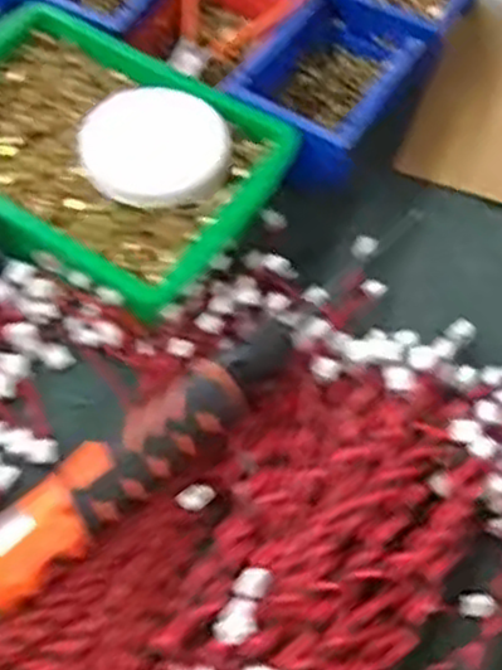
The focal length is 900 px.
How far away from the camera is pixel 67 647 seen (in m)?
0.494

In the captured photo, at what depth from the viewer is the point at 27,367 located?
579 mm

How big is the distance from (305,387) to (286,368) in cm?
1.6

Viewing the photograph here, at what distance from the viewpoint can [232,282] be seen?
590 millimetres

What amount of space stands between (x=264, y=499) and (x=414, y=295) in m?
0.188

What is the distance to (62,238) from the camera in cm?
55.9

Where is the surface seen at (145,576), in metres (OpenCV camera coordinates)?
(-0.060, 0.134, 0.518)

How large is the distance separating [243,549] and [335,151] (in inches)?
11.14

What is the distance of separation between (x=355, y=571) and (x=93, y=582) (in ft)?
0.473

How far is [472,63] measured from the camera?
0.729m

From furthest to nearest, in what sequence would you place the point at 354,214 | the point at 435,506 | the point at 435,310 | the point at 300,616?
the point at 354,214
the point at 435,310
the point at 435,506
the point at 300,616

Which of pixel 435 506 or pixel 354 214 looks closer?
pixel 435 506

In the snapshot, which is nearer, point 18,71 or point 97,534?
point 97,534

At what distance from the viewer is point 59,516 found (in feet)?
1.646

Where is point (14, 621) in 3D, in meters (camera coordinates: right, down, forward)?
(-0.127, 0.153, 0.496)

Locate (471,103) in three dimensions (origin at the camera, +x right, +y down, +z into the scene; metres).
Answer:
(0.179, -0.188, 0.732)

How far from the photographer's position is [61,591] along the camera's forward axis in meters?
0.504

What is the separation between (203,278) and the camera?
58.8cm

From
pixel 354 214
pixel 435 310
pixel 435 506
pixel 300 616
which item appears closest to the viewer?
pixel 300 616

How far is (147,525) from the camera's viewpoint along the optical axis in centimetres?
52.7

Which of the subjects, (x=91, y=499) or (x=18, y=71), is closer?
(x=91, y=499)

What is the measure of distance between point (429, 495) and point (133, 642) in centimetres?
19.3

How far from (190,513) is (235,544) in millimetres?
33
